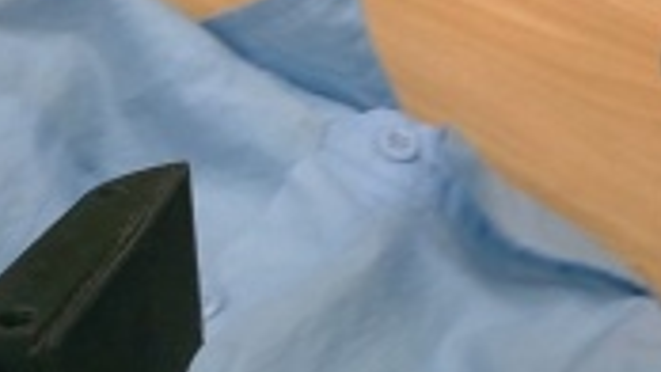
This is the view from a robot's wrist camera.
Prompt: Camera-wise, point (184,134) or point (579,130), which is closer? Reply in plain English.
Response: Should be point (184,134).

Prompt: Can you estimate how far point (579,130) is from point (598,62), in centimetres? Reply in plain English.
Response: Approximately 3.4 cm.

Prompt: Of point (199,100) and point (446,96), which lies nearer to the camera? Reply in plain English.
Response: That's point (199,100).

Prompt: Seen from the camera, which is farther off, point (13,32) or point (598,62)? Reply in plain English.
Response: Point (598,62) is farther.

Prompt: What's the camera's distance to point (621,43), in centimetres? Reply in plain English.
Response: I'd say 29.7 cm.

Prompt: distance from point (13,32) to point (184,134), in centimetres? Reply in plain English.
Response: Around 5.9 cm.

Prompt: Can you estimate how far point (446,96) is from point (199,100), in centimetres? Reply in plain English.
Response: About 9.6 cm.

